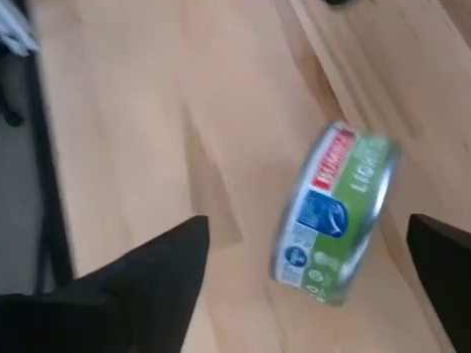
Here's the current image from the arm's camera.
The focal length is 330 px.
Q: Hey, how wide's the can? Reply in plain English.
A: About 33 mm across.
Q: how long is the thing, the can
Reply in plain English.
A: Around 70 mm long.
